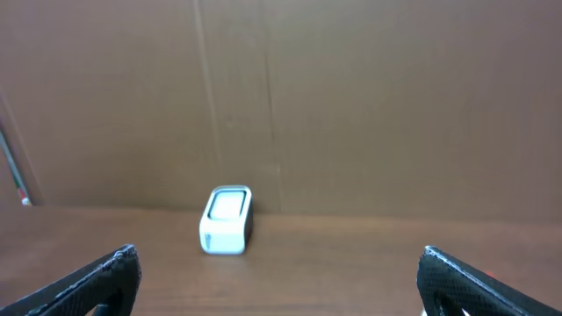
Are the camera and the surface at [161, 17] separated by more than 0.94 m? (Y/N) N
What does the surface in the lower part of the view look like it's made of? It looks like it's made of brown wood or a wood-like board.
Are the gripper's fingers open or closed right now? The gripper is open, with its two fingers spread wide apart.
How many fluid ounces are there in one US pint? 16 fluid ounces
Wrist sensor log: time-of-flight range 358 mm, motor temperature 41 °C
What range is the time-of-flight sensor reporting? 358 mm
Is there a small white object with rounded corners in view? Yes, there is.
